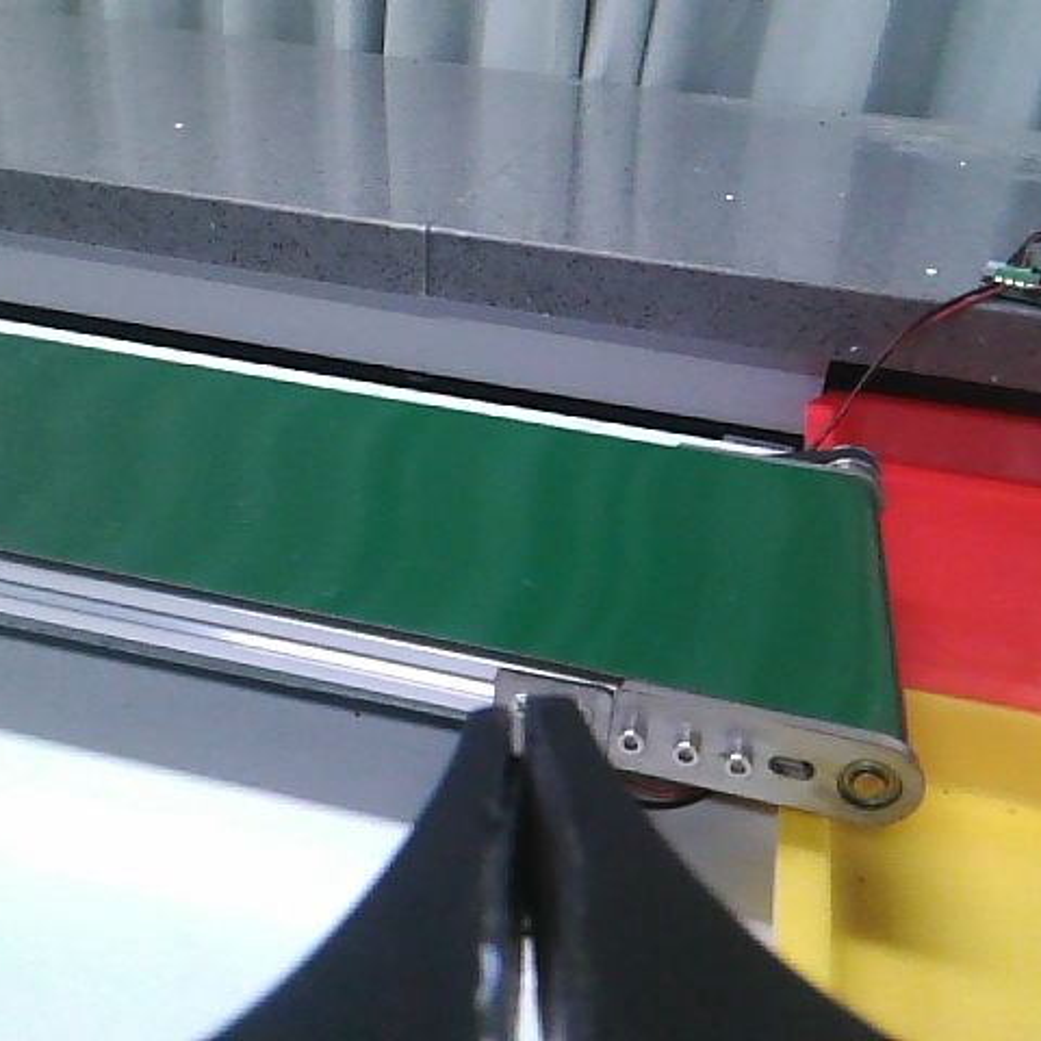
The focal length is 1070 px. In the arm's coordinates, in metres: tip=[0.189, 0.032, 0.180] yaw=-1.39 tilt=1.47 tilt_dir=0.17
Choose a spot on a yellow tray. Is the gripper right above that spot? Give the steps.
Yellow tray: at (1037, 905)
Where the gripper would land: below the image
Gap right in the image ≈ 0.160 m
Gap up in the image ≈ 0.143 m
Image right, in the arm's axes = (cos(yaw), sin(yaw)) = (cos(-1.39), sin(-1.39)) = (0.180, -0.984)
Image up, in the arm's axes = (-sin(yaw), cos(yaw)) = (0.984, 0.180)
Move = gap right · image right + gap up · image up = 0.160 · (0.180, -0.984) + 0.143 · (0.984, 0.180) = (0.170, -0.132) m
Goal = tip + move = (0.189, 0.032) + (0.170, -0.132) = (0.359, -0.100) m
Length of the move = √(0.170² + (-0.132)²) = 0.215 m
Lined up (within 0.02 m)? 0.215 ≥ 0.02, so no
